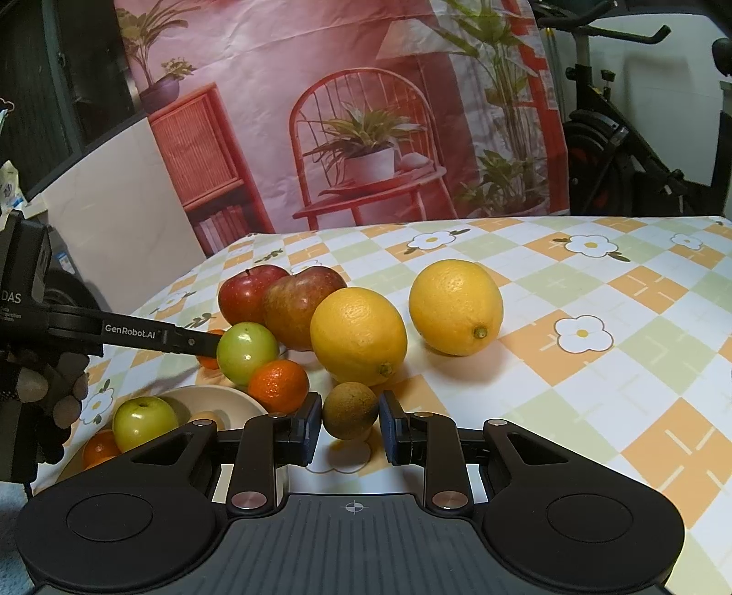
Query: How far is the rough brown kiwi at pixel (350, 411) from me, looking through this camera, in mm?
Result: 135 millimetres
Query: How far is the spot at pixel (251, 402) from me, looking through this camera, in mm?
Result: 183 millimetres
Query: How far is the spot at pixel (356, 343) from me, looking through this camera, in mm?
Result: 181 millimetres
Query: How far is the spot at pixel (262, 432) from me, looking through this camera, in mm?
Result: 91 millimetres
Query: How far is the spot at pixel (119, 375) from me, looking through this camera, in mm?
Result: 333 millimetres
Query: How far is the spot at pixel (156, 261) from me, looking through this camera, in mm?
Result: 1151 millimetres
